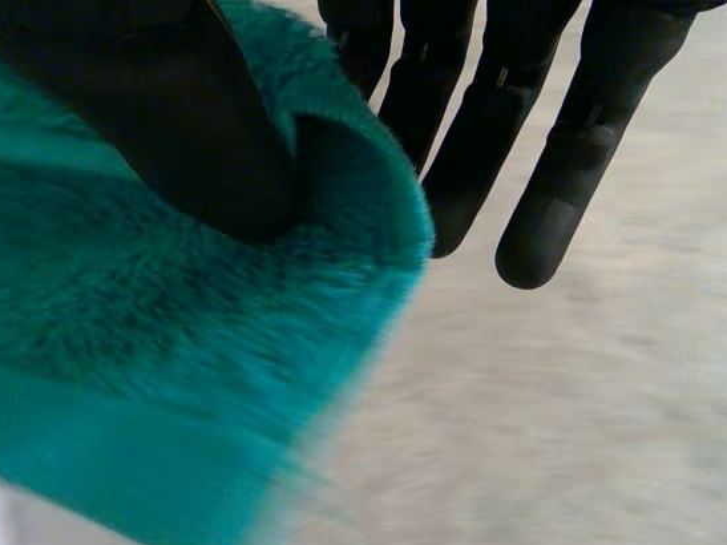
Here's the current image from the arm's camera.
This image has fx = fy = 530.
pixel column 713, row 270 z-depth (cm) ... 51.9
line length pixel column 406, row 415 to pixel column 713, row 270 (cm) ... 34.1
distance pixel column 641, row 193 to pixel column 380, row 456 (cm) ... 37.2
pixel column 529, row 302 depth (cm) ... 50.6
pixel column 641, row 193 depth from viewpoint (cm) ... 53.5
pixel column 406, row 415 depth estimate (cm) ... 47.8
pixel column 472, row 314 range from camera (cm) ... 50.1
